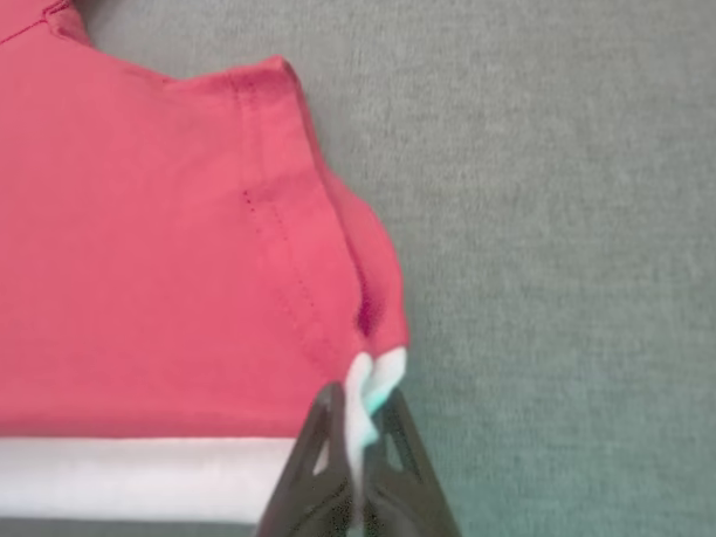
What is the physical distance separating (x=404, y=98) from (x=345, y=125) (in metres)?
0.02

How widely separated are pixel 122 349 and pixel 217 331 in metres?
0.03

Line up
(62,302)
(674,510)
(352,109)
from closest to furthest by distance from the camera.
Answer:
(674,510)
(62,302)
(352,109)

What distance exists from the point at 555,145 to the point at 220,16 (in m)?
0.13

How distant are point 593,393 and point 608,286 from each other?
0.098ft

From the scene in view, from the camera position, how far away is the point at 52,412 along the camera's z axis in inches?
5.86

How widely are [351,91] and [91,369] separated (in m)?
0.12

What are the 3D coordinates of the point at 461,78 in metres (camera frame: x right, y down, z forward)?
(0.033, -0.059, 0.193)

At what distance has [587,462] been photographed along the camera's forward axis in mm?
135

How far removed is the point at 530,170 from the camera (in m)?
0.17

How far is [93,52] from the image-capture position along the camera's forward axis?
0.21 m

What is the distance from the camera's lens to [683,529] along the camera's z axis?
0.13m

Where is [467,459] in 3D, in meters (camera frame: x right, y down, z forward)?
(0.027, 0.047, 0.139)

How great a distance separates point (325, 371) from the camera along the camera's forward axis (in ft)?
0.46

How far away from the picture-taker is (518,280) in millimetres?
158

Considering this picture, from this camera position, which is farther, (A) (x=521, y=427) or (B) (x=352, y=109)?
(B) (x=352, y=109)

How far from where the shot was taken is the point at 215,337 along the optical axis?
15.4cm

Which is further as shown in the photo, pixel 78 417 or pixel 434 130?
pixel 434 130

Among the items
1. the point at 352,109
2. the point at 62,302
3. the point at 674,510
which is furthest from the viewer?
the point at 352,109

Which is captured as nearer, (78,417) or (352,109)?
(78,417)

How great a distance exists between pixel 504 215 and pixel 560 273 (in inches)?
0.91

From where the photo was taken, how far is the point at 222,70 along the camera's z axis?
7.72 inches

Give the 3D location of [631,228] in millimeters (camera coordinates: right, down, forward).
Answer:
(74, -10, 161)
